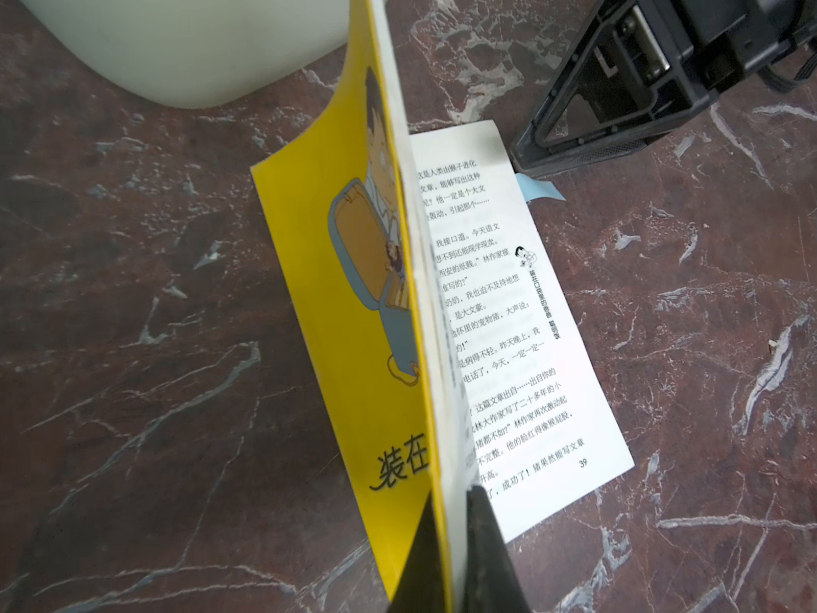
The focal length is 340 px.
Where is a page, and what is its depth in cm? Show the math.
Position in the image: (549, 443)
Endpoints: (420, 134), (569, 502)
Size in pixels = sqrt((569 - 420)^2 + (502 - 134)^2) = 397 px
True size: about 22.6 cm
Distance from the camera = focal length * true size / size in pixels = 340 * 22.6 / 397 = 19.4 cm
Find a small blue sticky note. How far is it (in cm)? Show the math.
Position in the image: (532, 188)
Endpoints: (519, 186), (565, 199)
Size in pixels = sqrt((565 - 519)^2 + (199 - 186)^2) = 48 px
True size: about 3.4 cm
Distance from the camera = focal length * true size / size in pixels = 340 * 3.4 / 48 = 24.1 cm
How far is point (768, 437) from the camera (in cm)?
25.2
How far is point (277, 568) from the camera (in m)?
0.155
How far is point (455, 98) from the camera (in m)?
0.231
